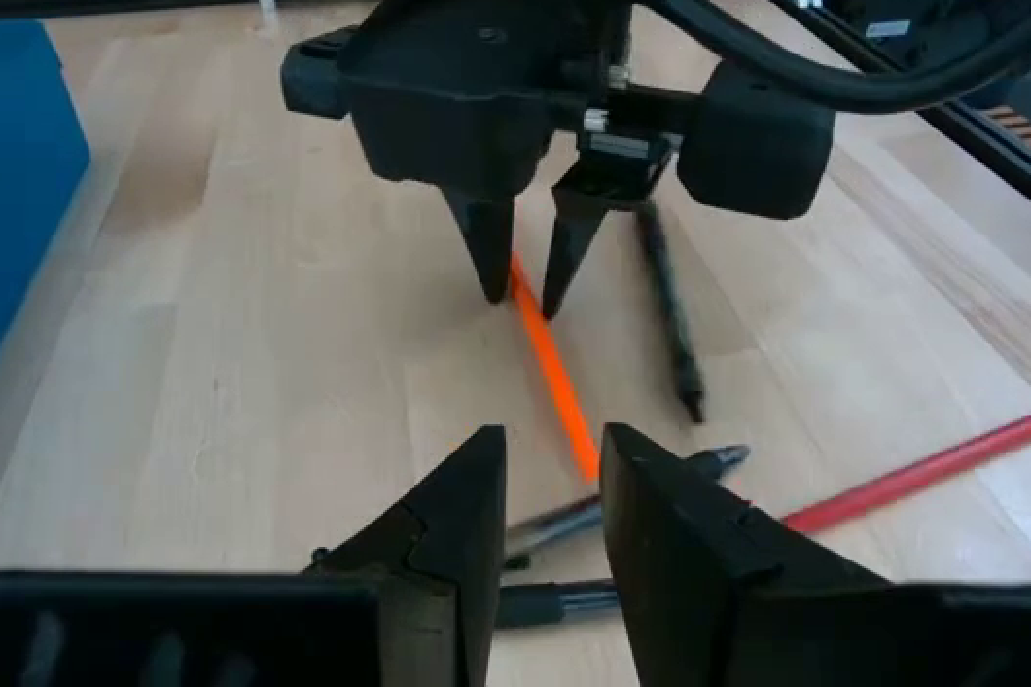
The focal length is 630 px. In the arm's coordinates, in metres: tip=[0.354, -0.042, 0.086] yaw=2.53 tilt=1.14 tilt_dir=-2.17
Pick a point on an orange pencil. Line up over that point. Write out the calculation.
Orange pencil: at (572, 417)
Going straight down, the gripper lands at: (539, 648)
Offset right in the image ≈ 0.015 m
Offset up in the image ≈ 0.079 m
Image right, in the arm's axes = (cos(yaw), sin(yaw)) = (cos(2.53), sin(2.53)) = (-0.819, 0.574)
Image up, in the arm's axes = (-sin(yaw), cos(yaw)) = (-0.574, -0.819)
Move = offset right × image right + offset up × image up = 0.015 × (-0.819, 0.574) + 0.079 × (-0.574, -0.819) = (-0.058, -0.056) m
Target = tip + move = (0.354, -0.042) + (-0.058, -0.056) = (0.296, -0.098) m
Length of the move = √((-0.058)² + (-0.056)²) = 0.081 m
Already lined up (within 0.02 m)? 0.081 ≥ 0.02, so no
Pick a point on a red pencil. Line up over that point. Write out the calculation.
Red pencil: at (888, 489)
Going straight down, the gripper lands at: (539, 648)
Offset right in the image ≈ 0.118 m
Offset up in the image ≈ 0.048 m
Image right, in the arm's axes = (cos(yaw), sin(yaw)) = (cos(2.53), sin(2.53)) = (-0.819, 0.574)
Image up, in the arm's axes = (-sin(yaw), cos(yaw)) = (-0.574, -0.819)
Move = offset right × image right + offset up × image up = 0.118 × (-0.819, 0.574) + 0.048 × (-0.574, -0.819) = (-0.124, 0.028) m
Target = tip + move = (0.354, -0.042) + (-0.124, 0.028) = (0.230, -0.014) m
Length of the move = √((-0.124)² + 0.028²) = 0.127 m
Already lined up (within 0.02 m)? 0.127 ≥ 0.02, so no
